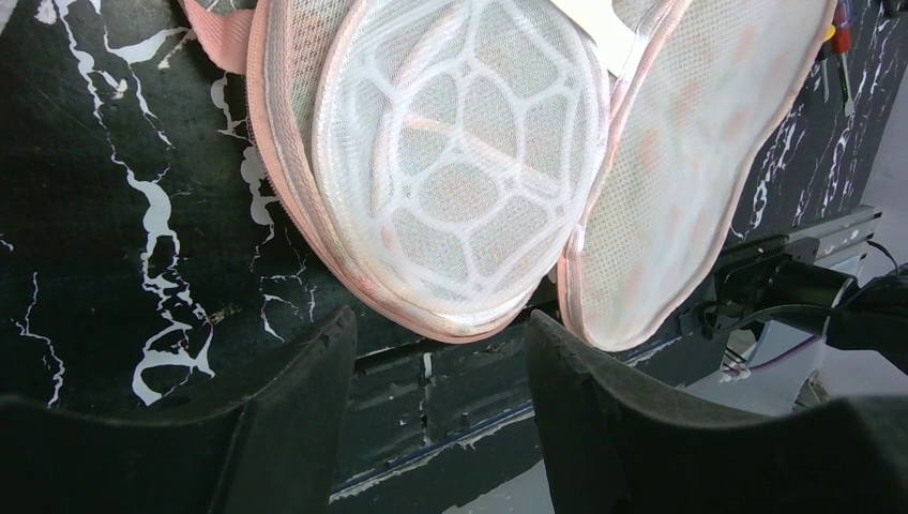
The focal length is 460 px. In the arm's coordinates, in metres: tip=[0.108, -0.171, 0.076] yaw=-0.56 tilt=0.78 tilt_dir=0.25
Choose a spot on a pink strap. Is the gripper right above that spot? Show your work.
Pink strap: pixel (222, 31)
Spot straight below the gripper: (393, 286)
Gap right in the picture ≈ -0.043 m
Gap up in the picture ≈ 0.085 m
Picture right, in the arm's axes = (cos(yaw), sin(yaw)) = (cos(-0.56), sin(-0.56)) = (0.847, -0.531)
Picture up, in the arm's axes = (-sin(yaw), cos(yaw)) = (0.531, 0.847)
Move = gap right × picture right + gap up × picture up = -0.043 × (0.847, -0.531) + 0.085 × (0.531, 0.847) = (0.009, 0.095) m
New position = tip + move = (0.108, -0.171) + (0.009, 0.095) = (0.117, -0.076) m
Distance to move = √(0.009² + 0.095²) = 0.095 m
Lined up (within 0.02 m)? 0.095 ≥ 0.02, so no
